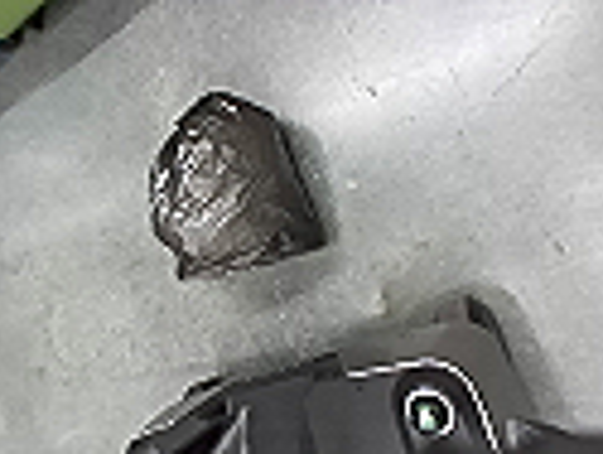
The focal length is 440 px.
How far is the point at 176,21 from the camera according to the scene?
1.045m

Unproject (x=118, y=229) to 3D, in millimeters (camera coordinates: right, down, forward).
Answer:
(-489, 7, 1184)

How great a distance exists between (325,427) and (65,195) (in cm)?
108.2

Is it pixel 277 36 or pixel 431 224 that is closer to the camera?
pixel 431 224

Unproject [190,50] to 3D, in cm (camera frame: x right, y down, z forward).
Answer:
(-25.8, -41.2, 102.7)

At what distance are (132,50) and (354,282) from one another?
821 millimetres

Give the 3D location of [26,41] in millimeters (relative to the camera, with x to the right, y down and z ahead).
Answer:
(-838, -569, 1358)

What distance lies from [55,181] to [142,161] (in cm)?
37.8

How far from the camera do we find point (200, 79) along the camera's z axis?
3.332 feet

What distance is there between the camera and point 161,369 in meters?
1.124

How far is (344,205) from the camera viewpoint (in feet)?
2.774

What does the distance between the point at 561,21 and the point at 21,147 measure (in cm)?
147.8

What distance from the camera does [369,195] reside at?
0.821 m

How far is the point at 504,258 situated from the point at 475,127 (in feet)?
0.733

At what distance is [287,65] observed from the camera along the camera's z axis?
897 mm

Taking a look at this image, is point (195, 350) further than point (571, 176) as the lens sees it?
Yes

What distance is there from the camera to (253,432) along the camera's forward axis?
0.675 m

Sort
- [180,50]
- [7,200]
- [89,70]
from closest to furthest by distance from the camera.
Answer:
[180,50], [89,70], [7,200]

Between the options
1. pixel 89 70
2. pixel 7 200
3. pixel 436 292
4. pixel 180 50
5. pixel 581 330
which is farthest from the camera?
pixel 7 200

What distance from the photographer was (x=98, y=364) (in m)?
1.253

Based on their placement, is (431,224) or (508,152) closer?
(508,152)

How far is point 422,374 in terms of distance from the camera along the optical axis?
1.634 ft

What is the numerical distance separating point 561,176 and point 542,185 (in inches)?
1.19
